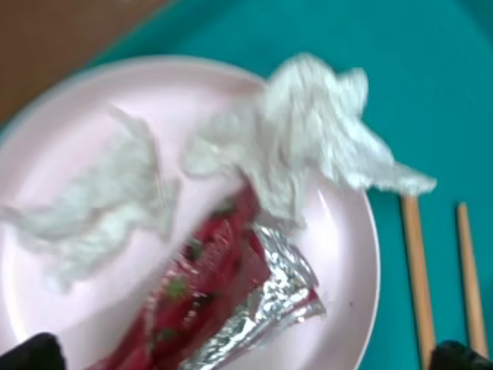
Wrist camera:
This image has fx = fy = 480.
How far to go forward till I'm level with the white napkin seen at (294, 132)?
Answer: 110 millimeters
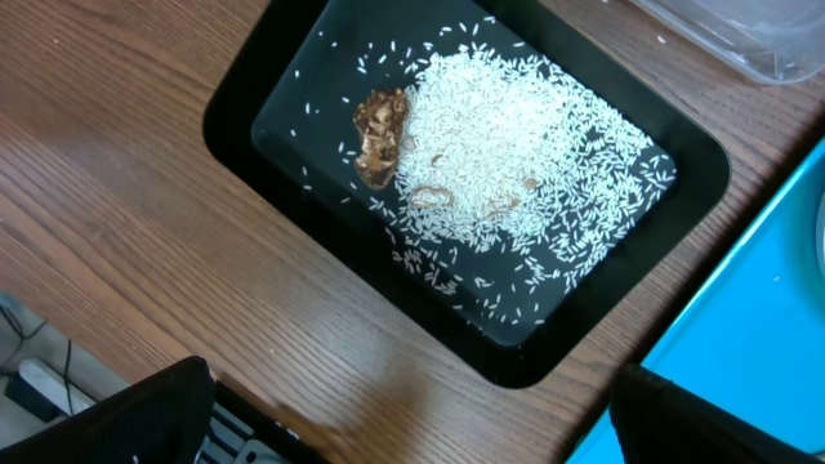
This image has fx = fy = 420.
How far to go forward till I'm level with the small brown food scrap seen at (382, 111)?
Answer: 190 millimeters
